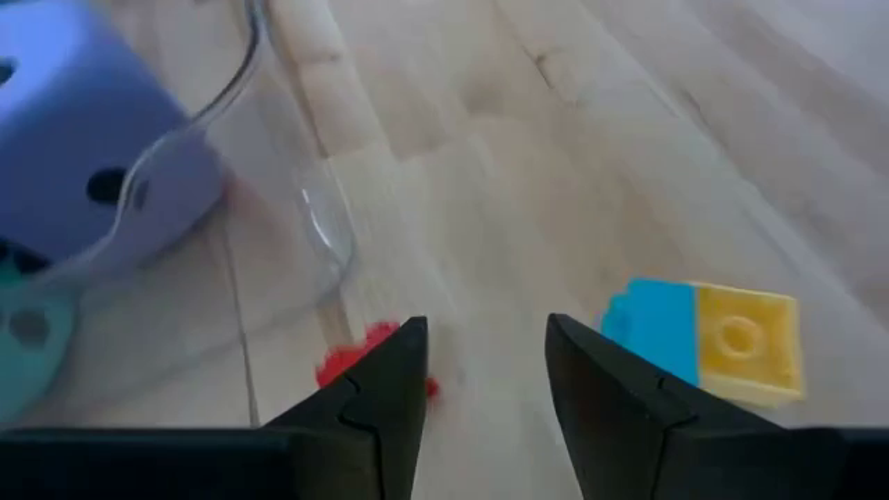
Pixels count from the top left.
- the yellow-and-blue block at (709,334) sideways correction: Right: 7 cm
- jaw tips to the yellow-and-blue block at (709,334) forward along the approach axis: 3 cm
